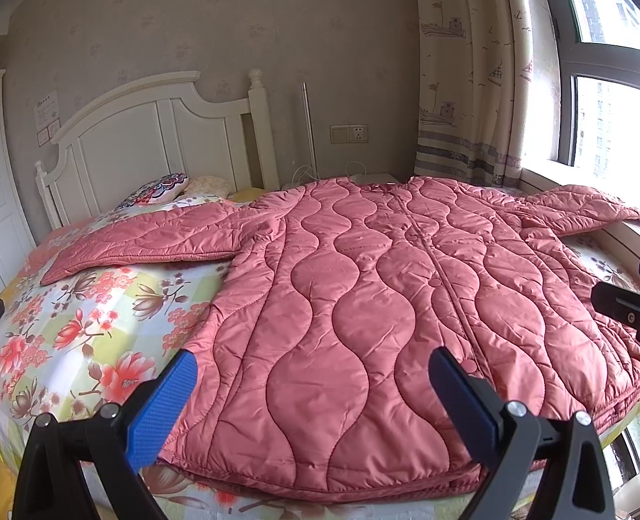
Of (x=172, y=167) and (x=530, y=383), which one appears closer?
(x=530, y=383)

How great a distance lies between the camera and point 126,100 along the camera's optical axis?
3.283 ft

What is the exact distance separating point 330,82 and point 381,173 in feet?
1.662

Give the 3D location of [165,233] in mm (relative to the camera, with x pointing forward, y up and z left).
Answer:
(416, 47, 258)

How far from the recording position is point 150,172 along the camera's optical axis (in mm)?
1214

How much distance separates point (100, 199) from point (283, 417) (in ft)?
5.684

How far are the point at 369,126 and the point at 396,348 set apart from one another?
121.8 centimetres

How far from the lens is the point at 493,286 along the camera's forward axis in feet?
0.836

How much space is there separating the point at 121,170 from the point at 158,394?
1.602 metres

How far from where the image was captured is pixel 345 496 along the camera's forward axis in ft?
0.416

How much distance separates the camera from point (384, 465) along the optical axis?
137 mm

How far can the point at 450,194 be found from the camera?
1.655 feet

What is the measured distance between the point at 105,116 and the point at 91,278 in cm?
131.2

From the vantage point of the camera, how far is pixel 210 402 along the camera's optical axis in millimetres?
186

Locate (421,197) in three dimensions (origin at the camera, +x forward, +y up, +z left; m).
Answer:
(0.497, 0.120, -0.193)

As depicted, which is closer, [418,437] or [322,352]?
[418,437]

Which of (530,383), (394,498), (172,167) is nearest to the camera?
(394,498)

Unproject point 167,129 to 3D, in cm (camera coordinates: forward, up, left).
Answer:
(111.9, 65.5, 74.1)

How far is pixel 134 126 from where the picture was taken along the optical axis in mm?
1082

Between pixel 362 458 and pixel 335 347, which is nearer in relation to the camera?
pixel 362 458

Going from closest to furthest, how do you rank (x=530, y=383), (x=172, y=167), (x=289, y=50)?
(x=530, y=383), (x=289, y=50), (x=172, y=167)

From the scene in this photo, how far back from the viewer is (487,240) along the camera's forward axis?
340 mm

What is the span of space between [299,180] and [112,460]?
1.309m
